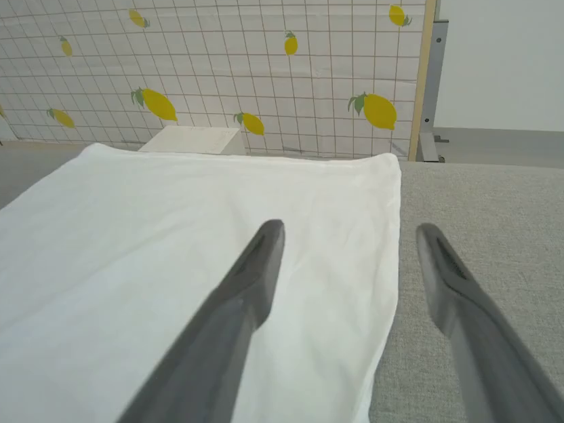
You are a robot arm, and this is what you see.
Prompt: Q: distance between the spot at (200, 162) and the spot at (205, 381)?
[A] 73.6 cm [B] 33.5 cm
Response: [B]

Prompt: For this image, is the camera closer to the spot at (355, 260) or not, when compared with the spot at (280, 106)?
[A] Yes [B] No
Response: [A]

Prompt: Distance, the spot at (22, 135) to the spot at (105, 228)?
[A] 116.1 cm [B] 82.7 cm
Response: [A]

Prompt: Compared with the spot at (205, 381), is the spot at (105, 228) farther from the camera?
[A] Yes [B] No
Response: [A]

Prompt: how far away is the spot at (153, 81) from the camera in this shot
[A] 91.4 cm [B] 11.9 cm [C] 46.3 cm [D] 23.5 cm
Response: [A]

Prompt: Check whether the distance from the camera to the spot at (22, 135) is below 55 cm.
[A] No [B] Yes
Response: [A]

